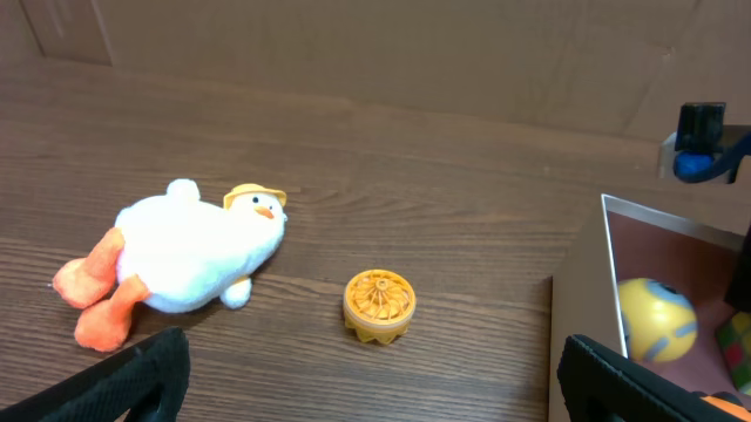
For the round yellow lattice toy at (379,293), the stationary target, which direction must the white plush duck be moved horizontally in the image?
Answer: Right
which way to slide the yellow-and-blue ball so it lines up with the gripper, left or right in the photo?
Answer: Left
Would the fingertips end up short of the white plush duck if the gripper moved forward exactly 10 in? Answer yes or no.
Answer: No
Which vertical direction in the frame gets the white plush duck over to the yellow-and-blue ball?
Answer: Down
